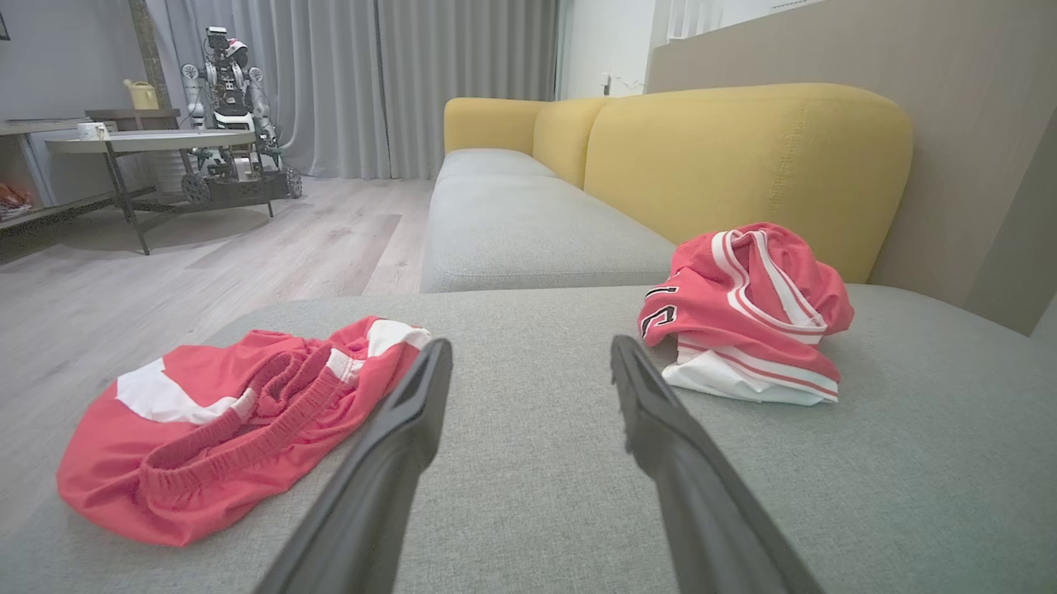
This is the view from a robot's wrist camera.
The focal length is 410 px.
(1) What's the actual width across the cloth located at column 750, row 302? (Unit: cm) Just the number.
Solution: 17.8
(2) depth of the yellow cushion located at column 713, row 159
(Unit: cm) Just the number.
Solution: 83.8
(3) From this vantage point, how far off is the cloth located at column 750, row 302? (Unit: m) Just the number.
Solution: 0.364
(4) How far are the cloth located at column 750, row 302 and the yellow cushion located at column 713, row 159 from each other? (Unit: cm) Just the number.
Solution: 59.9
